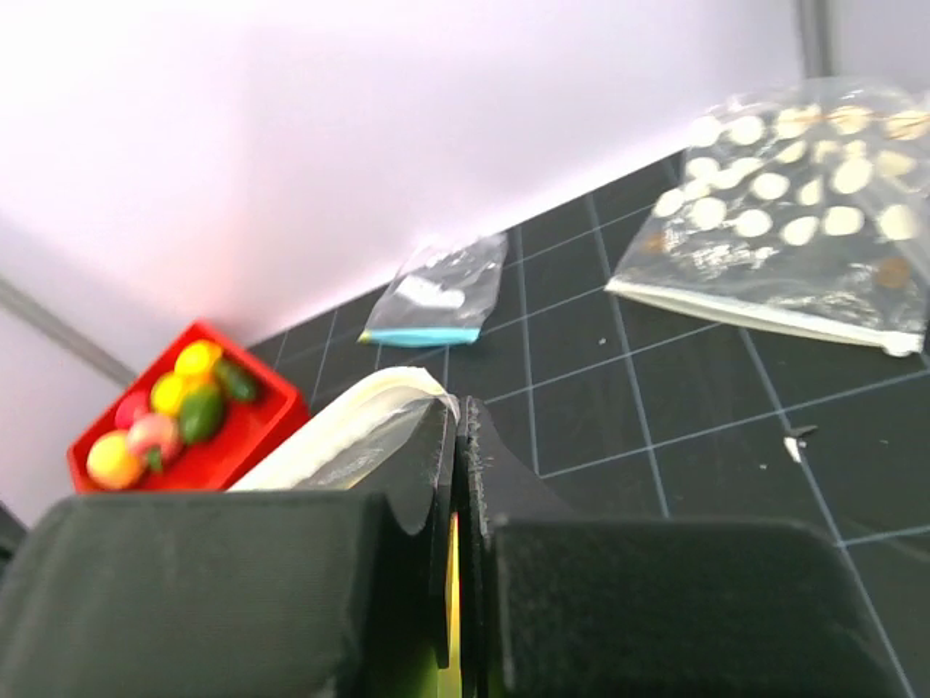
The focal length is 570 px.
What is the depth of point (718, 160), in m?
0.561
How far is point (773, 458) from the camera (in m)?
0.423
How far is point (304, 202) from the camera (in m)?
0.811
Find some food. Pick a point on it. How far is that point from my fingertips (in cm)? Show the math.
Where the fingertips would meet: at (456, 417), depth ≈ 14.9 cm
Food: at (114, 468), depth ≈ 81.7 cm
Forward = object depth − fingertip depth = 81.7 − 14.9 = 66.8 cm
Right of the fingertips ≈ -50.9 cm
Down from the fingertips ≈ 15.7 cm
Straight-line distance = √(forward² + right² + down²) = √(66.8² + (-50.9)² + 15.7²) = 85.4 cm
